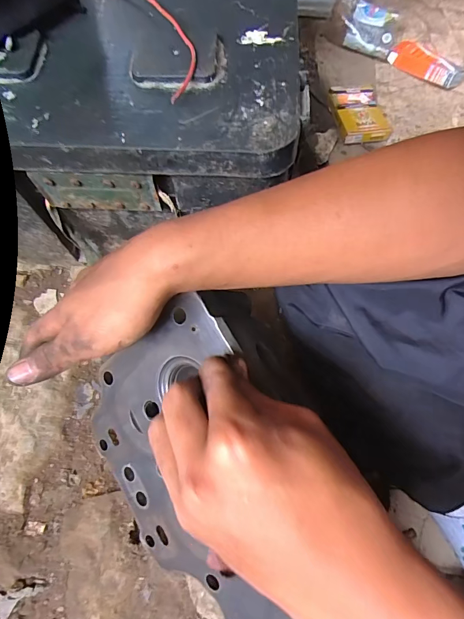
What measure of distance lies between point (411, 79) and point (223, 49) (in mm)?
450

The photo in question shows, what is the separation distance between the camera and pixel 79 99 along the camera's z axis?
0.296m

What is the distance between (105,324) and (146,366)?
68 millimetres

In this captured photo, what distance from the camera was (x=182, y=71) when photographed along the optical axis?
297 mm

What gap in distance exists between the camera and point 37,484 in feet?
1.316

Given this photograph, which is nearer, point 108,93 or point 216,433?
point 216,433

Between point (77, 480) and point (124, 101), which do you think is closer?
point (124, 101)

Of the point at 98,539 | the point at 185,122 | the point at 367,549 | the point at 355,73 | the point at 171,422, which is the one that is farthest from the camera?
the point at 355,73

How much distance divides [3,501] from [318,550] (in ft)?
1.260

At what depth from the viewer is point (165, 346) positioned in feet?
0.898

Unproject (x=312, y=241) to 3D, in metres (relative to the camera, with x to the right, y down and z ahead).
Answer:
(0.048, -0.041, 0.221)

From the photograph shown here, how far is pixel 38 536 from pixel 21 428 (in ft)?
0.374

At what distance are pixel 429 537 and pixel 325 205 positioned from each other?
1.217 ft

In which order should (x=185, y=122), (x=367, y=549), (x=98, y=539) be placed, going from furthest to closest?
(x=98, y=539) → (x=185, y=122) → (x=367, y=549)

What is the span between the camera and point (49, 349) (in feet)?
0.813

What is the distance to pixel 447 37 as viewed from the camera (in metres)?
0.648

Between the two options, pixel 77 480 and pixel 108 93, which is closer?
pixel 108 93

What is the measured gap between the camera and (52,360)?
24.7 centimetres

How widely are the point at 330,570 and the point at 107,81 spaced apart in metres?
0.361

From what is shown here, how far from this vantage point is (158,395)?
0.283 meters

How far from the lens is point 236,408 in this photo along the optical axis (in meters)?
0.173

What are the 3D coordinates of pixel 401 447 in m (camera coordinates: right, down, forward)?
(0.139, 0.113, 0.301)

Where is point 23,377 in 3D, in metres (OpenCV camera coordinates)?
(-0.142, 0.047, 0.250)
